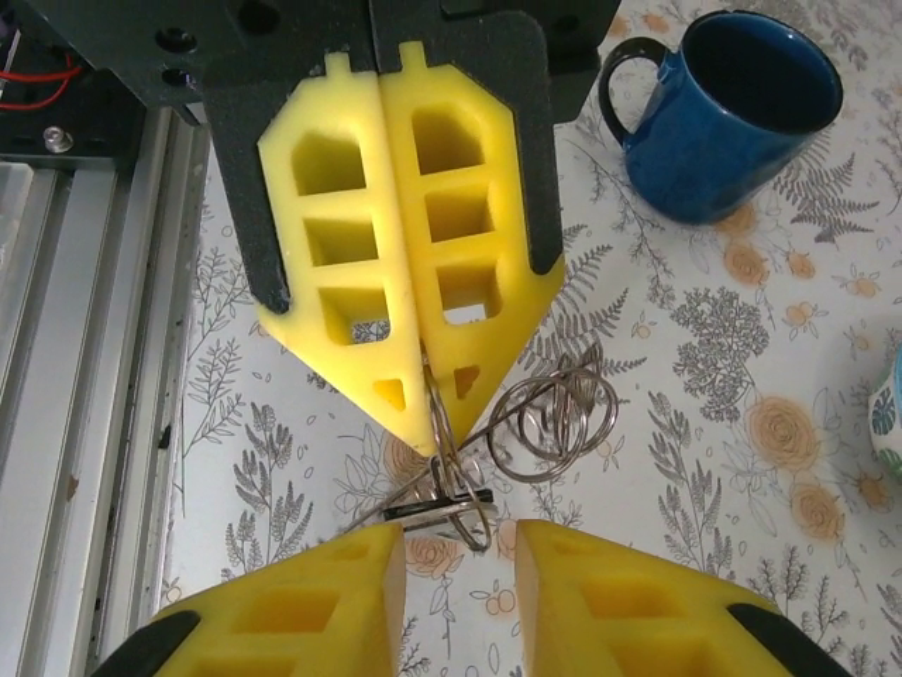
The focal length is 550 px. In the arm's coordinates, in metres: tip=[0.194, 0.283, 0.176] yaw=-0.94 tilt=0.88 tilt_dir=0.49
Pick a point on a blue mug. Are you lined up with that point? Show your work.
Blue mug: pixel (747, 90)
Spot straight below the gripper: (395, 576)
Gap right in the image ≈ 0.198 m
Gap up in the image ≈ 0.263 m
Image right, in the arm's axes = (cos(yaw), sin(yaw)) = (cos(-0.94), sin(-0.94)) = (0.590, -0.808)
Image up, in the arm's axes = (-sin(yaw), cos(yaw)) = (0.808, 0.590)
Move = gap right · image right + gap up · image up = 0.198 · (0.590, -0.808) + 0.263 · (0.808, 0.590) = (0.329, -0.005) m
Target = tip + move = (0.194, 0.283) + (0.329, -0.005) = (0.523, 0.278) m
Length of the move = √(0.329² + (-0.005)²) = 0.329 m
Lined up (within 0.02 m)? 0.329 ≥ 0.02, so no
